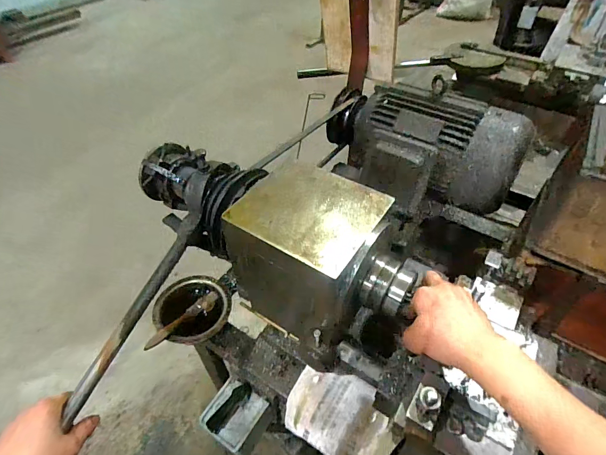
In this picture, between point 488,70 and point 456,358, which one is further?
point 488,70

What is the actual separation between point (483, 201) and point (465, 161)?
8.0 centimetres

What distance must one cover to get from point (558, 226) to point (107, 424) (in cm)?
143.9

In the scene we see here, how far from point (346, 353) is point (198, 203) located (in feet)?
1.024

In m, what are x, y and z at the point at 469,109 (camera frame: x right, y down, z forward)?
(0.297, -0.210, 0.640)

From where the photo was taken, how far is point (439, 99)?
671 millimetres

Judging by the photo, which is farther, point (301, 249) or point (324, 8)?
point (324, 8)

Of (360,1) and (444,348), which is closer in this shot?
(444,348)

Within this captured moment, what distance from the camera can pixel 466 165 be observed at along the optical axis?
630 millimetres

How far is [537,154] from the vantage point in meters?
1.072

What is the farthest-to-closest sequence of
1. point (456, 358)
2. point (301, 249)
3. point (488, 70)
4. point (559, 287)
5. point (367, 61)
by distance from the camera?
point (488, 70) → point (367, 61) → point (559, 287) → point (301, 249) → point (456, 358)

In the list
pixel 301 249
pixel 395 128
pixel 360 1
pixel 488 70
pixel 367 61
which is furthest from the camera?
pixel 488 70

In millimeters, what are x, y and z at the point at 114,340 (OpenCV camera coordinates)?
(-229, 137, 436)

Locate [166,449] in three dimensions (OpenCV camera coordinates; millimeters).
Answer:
(-444, 726, 1172)

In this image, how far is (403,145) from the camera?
617 mm

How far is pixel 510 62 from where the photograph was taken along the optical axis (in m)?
1.153

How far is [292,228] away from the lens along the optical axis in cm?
44.0

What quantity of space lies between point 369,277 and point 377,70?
2.190 feet

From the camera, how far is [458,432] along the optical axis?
1.232 feet

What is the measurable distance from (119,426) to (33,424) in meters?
1.101

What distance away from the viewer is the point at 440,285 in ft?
1.278

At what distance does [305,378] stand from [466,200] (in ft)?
1.381

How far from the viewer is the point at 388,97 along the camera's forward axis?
2.269 feet
